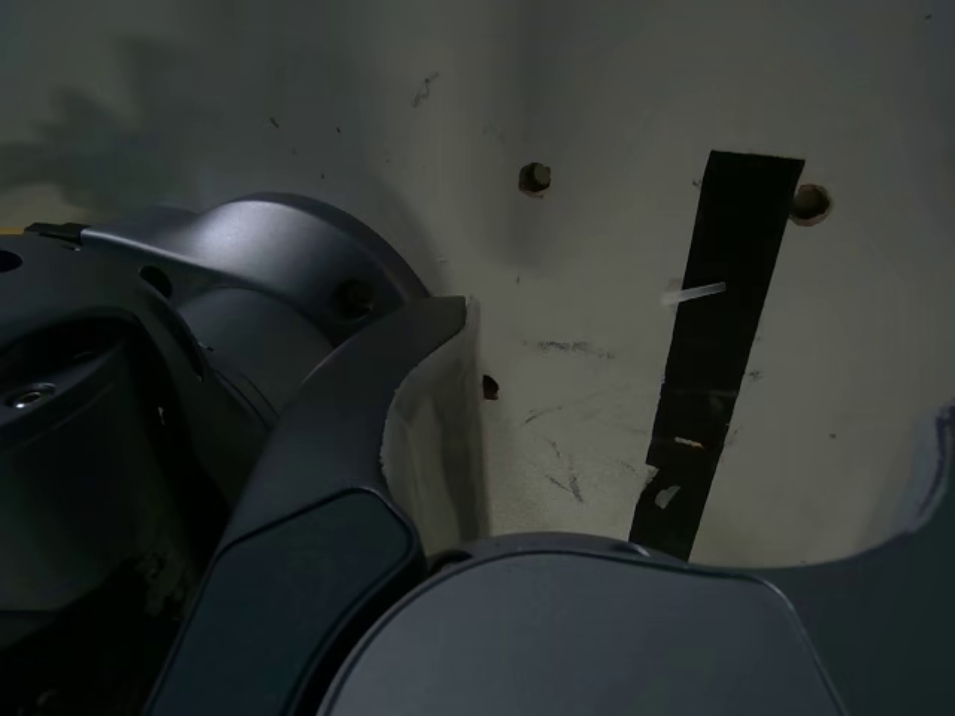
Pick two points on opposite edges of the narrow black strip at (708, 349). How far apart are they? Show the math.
True span ≈ 2.0 cm
Edges: (671, 339), (746, 360)
Apparent span = √((746 − 671)² + (360 − 339)²) = 78 px
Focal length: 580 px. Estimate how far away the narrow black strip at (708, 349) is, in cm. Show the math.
Distance from the camera = focal length × true span / apparent span = 580 × 2.0 / 78 = 14.9 cm
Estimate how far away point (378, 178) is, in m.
0.165
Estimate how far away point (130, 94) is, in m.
0.179
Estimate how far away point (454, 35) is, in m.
0.141
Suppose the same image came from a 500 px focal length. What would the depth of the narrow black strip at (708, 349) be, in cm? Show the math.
Distance from the camera = focal length × true span / apparent span = 500 × 2.0 / 78 = 12.8 cm
